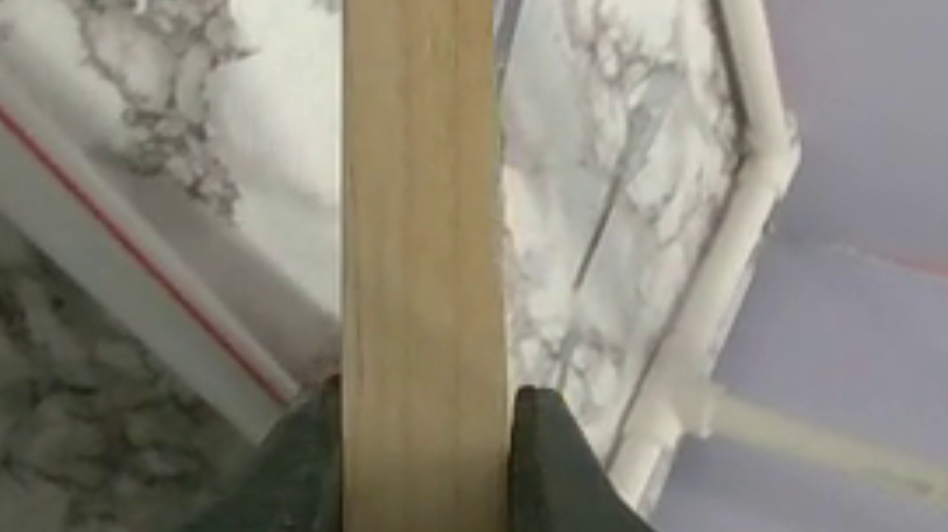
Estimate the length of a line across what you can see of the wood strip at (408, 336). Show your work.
Real size ~ 1.4 cm
Edge pixels: (345, 337), (503, 335)
Size in the image = sqrt((503 - 345)**2 + (337 - 335)**2) = 158 px
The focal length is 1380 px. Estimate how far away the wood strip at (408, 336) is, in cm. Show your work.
Depth = focal length * real size / size in the image = 1380 * 1.4 / 158 = 12.2 cm
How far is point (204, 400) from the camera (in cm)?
46.8
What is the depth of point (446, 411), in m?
0.122
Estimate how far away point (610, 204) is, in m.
0.741
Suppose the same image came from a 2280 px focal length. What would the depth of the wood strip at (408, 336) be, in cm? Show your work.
Depth = focal length * real size / size in the image = 2280 * 1.4 / 158 = 20.2 cm
